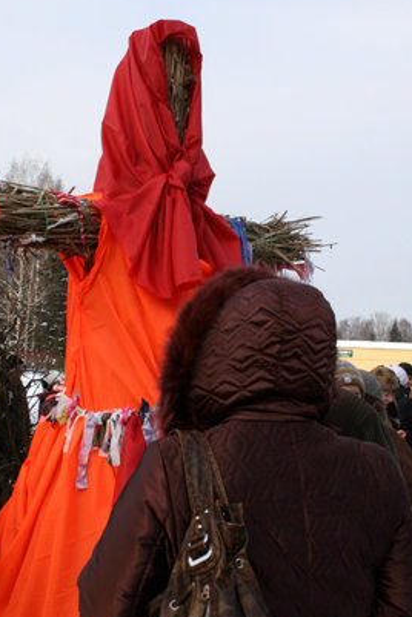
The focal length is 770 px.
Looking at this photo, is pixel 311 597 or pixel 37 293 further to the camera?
pixel 37 293

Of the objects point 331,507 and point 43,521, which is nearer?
point 331,507

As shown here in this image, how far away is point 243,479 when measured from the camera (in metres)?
1.49

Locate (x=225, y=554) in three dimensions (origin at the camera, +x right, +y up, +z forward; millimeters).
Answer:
(34, -434, 1337)

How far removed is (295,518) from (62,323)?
17.2 m

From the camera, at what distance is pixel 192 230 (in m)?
3.20

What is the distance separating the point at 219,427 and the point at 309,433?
0.19 meters

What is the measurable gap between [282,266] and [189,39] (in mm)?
1157

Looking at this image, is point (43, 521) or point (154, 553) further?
point (43, 521)

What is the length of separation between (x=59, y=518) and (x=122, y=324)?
0.82m

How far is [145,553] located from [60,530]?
5.63 ft

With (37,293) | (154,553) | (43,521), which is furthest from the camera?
(37,293)

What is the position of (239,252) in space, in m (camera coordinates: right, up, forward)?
(0.15, 0.26, 3.55)

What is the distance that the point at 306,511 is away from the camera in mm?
1519

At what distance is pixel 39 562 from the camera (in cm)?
303

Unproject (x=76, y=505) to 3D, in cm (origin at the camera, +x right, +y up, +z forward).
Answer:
(-52, -80, 306)

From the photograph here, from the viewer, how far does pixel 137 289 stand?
10.6ft

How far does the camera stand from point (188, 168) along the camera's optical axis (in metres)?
3.38

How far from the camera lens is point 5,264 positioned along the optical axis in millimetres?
3454

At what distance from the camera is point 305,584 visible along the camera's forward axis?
58.6 inches

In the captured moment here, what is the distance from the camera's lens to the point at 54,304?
1983 cm

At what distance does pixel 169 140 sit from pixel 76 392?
118cm

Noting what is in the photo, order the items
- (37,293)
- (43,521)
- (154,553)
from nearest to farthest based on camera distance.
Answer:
1. (154,553)
2. (43,521)
3. (37,293)
